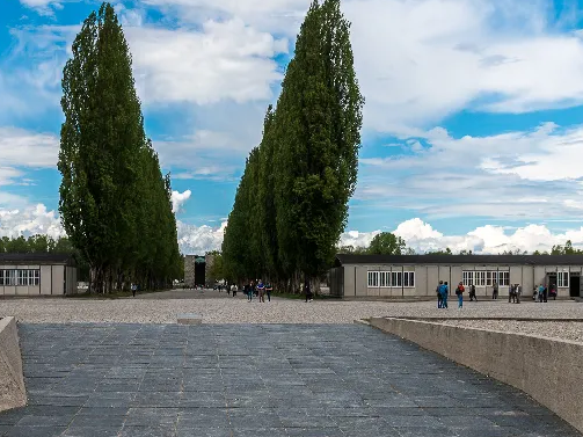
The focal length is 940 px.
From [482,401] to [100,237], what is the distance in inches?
1894

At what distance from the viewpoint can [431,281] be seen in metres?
64.2

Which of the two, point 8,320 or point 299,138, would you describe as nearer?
point 8,320

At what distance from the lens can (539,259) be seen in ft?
221

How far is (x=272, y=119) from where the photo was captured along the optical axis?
246 ft

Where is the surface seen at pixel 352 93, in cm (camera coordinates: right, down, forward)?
(376, -777, 5851)

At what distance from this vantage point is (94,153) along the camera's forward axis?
191ft

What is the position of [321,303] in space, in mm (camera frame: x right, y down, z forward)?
(1572, 4564, 51572)

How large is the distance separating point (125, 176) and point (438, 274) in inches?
858

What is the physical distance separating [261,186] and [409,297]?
55.0ft

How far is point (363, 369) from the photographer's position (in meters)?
15.6

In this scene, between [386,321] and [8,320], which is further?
[386,321]

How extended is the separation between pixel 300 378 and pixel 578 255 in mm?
58233

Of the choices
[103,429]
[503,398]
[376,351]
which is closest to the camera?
[103,429]

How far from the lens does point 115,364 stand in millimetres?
15733

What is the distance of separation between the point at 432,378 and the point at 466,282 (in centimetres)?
5059

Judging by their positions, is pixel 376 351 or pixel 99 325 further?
pixel 99 325

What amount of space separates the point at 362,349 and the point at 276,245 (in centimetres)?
5264

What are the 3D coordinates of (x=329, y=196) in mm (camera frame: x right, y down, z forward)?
(2220, -1325, 56316)

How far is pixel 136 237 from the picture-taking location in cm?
6371

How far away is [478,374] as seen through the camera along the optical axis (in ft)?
48.8

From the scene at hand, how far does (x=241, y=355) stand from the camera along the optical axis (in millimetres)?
17796

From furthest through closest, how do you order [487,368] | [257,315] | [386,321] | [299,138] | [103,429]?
1. [299,138]
2. [257,315]
3. [386,321]
4. [487,368]
5. [103,429]
